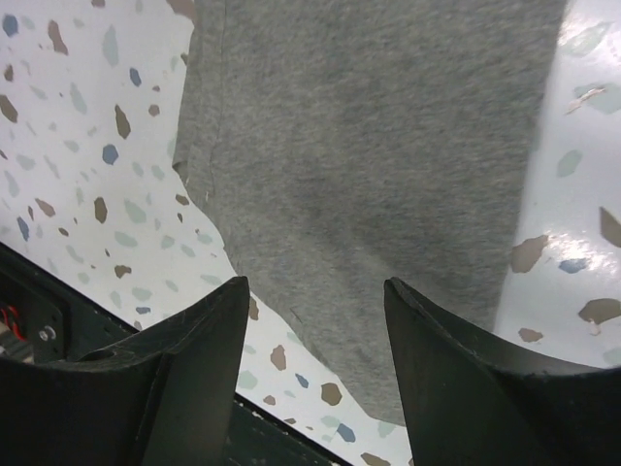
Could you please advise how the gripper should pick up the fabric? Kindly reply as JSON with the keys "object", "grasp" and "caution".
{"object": "fabric", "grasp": "pinch a fold or an edge between the two fingers and lift slowly", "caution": "avoid pressing the fingertips hard into the surface underneath"}

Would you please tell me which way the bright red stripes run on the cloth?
The cloth has no red stripes; it's plain grey.

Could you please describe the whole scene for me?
A plain grey piece of fabric lies across a white surface speckled with brown, grey and greenish chips. Two dark gripper fingers reach in from the bottom of the view. A black edge runs along the lower left, with a bit of something red beside it.

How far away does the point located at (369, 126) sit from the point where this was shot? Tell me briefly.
6.9 inches.

